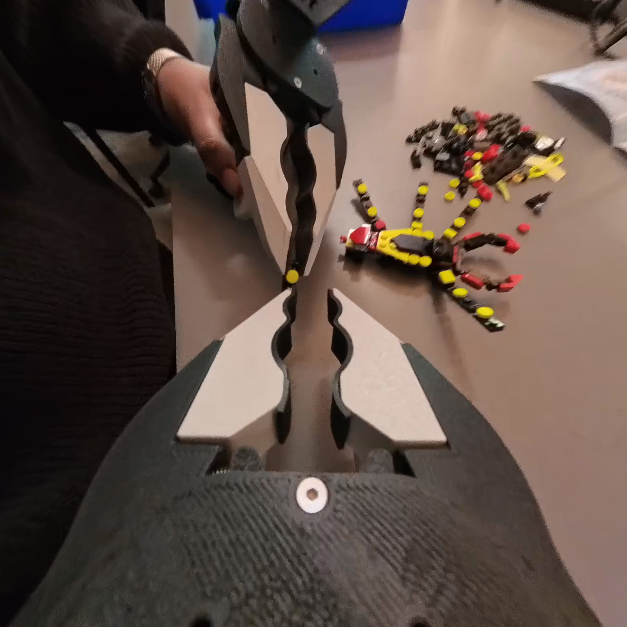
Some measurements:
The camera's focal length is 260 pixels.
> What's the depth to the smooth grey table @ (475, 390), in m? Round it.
0.17 metres.
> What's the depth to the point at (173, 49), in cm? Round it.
22 centimetres.
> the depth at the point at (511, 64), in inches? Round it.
13 inches.
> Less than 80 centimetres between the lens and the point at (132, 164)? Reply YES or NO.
NO.
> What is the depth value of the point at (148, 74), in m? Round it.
0.21 metres.
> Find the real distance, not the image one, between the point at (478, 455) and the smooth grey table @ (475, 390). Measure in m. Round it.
0.13 metres.
